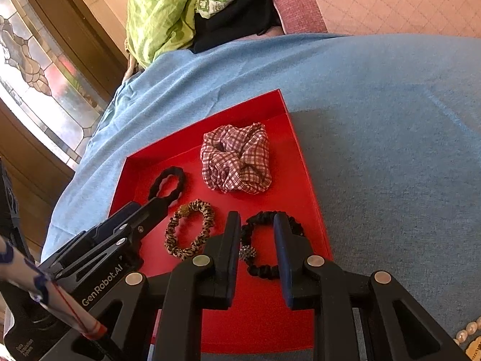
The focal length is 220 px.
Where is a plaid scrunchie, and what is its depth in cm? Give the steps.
Pixel: (234, 154)
Endpoints: (202, 162), (268, 157)
Apparent size = √((268 - 202)² + (162 - 157)²) = 66 px
Actual size ≈ 6.7 cm
Distance = focal length × actual size / apparent size = 220 × 6.7 / 66 = 22.3 cm
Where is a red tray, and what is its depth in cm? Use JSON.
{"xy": [258, 324], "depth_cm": 13.1}
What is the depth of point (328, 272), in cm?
7.1
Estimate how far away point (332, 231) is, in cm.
15.6
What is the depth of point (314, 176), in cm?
19.3
